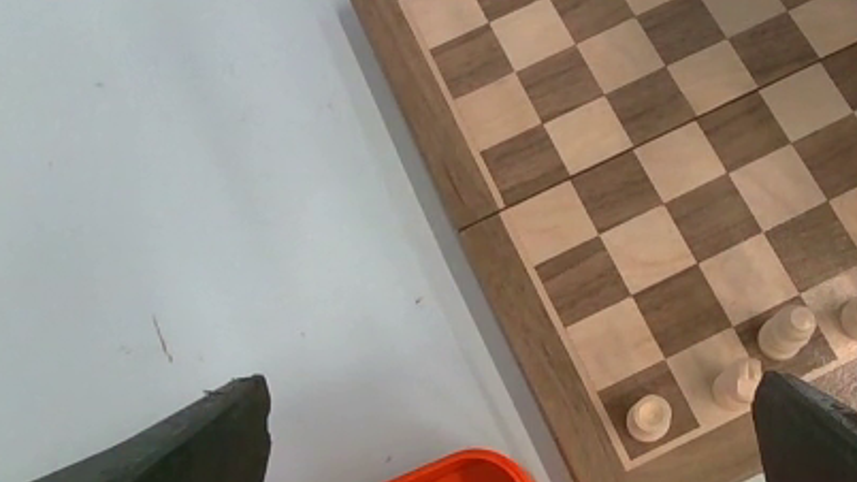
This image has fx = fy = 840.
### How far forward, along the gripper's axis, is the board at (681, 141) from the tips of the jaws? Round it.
19 centimeters

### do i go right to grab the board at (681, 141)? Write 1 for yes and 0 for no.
1

